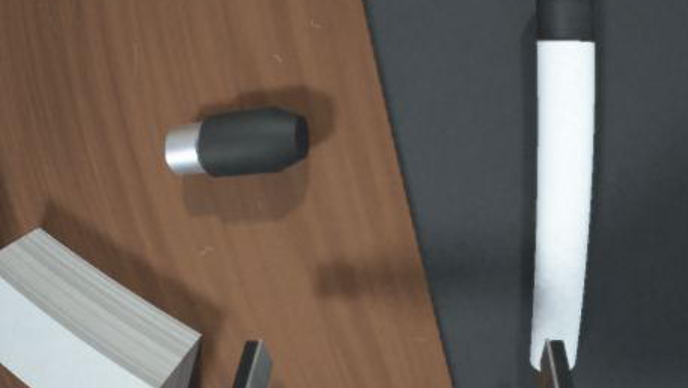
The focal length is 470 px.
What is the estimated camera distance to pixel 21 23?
14.1cm

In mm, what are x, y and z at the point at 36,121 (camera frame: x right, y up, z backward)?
(-116, 30, -150)

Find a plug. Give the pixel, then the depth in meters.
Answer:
(238, 143), 0.114 meters

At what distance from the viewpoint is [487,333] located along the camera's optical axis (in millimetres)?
135

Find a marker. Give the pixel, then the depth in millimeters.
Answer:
(562, 166), 103 millimeters

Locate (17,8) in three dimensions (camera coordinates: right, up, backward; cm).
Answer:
(-12.6, 7.1, -14.0)

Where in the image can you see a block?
(88, 343)

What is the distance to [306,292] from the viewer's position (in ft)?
0.467

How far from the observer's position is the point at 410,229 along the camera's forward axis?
0.422 ft

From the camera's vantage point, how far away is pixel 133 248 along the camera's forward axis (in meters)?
0.154

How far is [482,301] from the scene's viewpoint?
132 mm

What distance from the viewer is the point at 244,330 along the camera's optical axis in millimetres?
152

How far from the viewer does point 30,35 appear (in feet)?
0.462

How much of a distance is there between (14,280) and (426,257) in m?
0.142
